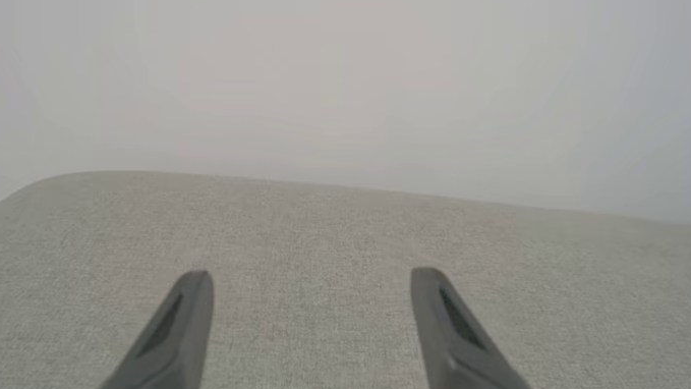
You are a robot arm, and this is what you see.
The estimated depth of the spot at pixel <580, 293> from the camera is 13.1 inches.
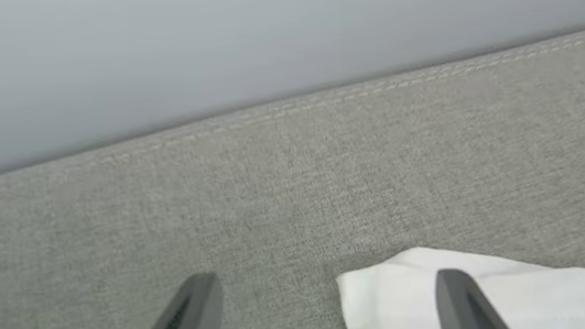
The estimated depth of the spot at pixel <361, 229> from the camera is 7.4 inches.
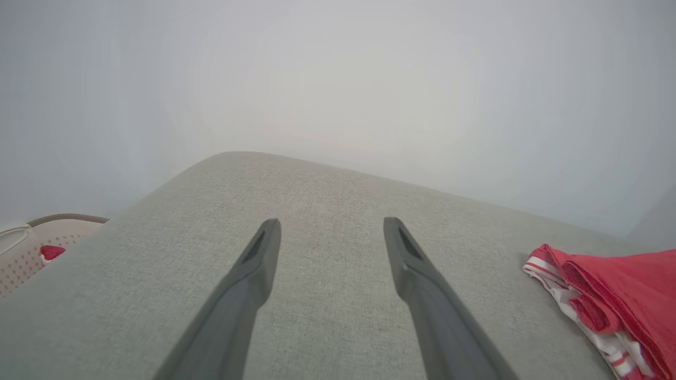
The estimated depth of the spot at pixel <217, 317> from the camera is 2.6 inches.
